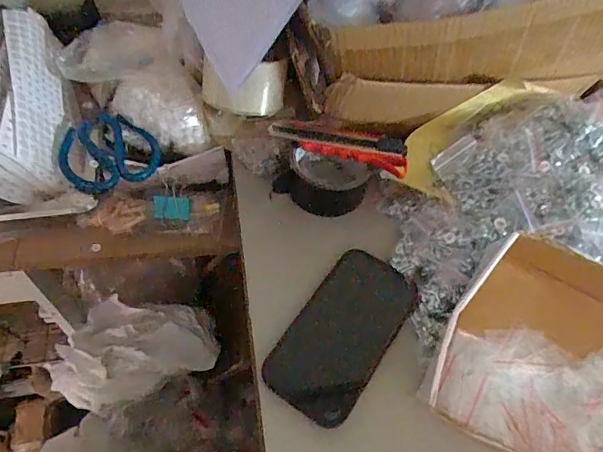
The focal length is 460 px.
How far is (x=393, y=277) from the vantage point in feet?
1.497

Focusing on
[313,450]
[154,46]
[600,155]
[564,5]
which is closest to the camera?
[313,450]

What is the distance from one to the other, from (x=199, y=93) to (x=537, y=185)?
14.94 inches

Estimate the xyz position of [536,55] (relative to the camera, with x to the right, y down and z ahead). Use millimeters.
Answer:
(232, -168, 453)

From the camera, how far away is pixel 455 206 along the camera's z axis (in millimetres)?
473

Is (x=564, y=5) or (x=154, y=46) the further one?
(x=154, y=46)

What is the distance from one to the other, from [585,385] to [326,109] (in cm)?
35.4

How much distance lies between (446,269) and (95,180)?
0.387 metres

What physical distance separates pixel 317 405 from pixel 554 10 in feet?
1.325

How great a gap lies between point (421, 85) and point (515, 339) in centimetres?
25.9

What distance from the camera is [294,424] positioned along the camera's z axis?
37.3cm

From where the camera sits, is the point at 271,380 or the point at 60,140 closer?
the point at 271,380

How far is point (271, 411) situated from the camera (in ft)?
1.229

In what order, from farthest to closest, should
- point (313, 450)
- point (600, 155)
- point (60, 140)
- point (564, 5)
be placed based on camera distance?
point (60, 140)
point (600, 155)
point (564, 5)
point (313, 450)

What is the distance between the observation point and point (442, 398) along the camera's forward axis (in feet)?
1.288

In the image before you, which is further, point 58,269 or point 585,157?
point 58,269

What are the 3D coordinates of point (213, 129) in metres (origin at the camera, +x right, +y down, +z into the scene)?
(-0.103, -0.113, 0.538)

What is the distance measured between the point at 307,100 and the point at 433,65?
0.443 feet

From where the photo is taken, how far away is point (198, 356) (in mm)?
725

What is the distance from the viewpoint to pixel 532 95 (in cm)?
48.3

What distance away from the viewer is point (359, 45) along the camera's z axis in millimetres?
430

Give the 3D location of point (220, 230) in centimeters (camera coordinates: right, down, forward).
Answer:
(-10.2, 0.6, 57.7)

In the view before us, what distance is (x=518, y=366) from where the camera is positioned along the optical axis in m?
0.391
